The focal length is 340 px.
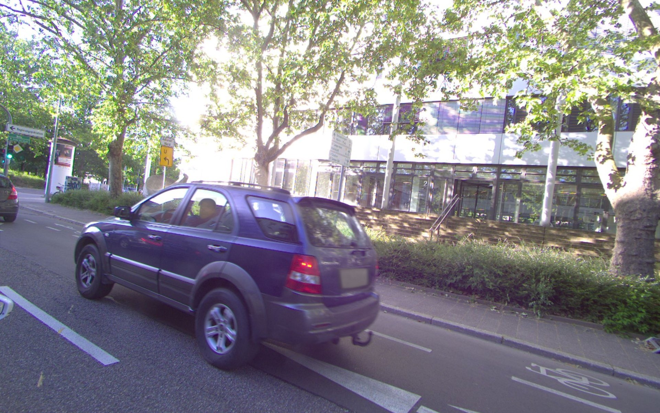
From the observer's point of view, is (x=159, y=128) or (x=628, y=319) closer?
(x=628, y=319)

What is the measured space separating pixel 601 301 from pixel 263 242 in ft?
21.9

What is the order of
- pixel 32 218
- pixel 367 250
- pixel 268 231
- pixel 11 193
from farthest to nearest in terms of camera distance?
pixel 32 218, pixel 11 193, pixel 367 250, pixel 268 231

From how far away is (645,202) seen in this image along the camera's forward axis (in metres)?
6.55

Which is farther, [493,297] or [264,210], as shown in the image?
[493,297]

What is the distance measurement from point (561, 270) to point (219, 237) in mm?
6689

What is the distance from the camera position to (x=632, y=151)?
6867 millimetres

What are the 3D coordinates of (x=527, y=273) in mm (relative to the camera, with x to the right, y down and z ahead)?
(4110, 1164, 7115)

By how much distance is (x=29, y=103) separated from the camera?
129 ft

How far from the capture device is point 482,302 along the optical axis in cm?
736

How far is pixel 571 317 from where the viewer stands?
6.64m

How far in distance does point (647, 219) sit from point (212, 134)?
1225 centimetres

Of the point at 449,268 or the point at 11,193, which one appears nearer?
the point at 449,268

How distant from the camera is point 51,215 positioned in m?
14.5

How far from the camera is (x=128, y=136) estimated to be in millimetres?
18474

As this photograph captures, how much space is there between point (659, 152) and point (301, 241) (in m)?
7.56

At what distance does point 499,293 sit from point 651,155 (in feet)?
12.5

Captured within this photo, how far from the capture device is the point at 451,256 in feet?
26.1

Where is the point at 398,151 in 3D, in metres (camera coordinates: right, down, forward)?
(4.40, -4.02, 22.28)

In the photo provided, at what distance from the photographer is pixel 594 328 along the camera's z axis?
633 centimetres

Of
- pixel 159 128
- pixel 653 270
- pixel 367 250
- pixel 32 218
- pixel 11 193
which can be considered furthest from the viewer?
pixel 159 128

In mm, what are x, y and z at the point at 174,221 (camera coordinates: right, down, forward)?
(-1985, 72, 4281)

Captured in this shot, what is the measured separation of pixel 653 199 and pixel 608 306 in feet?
7.21
